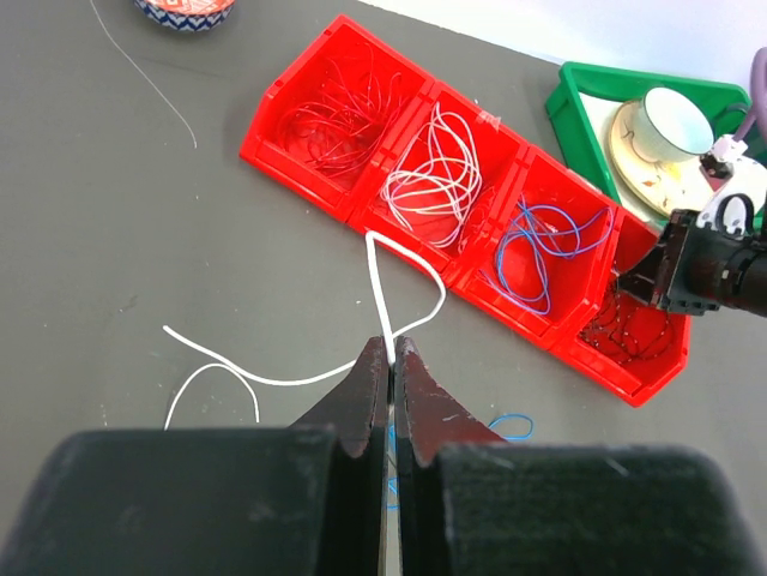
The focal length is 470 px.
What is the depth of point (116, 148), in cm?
43.3
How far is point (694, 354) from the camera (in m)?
0.585
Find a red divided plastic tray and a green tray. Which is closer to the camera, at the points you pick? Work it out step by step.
Red divided plastic tray: at (518, 171), depth ≈ 48.2 cm
Green tray: at (616, 84), depth ≈ 65.4 cm
Compare the depths: 48.2 < 65.4
Answer: red divided plastic tray
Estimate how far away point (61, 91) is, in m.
0.434
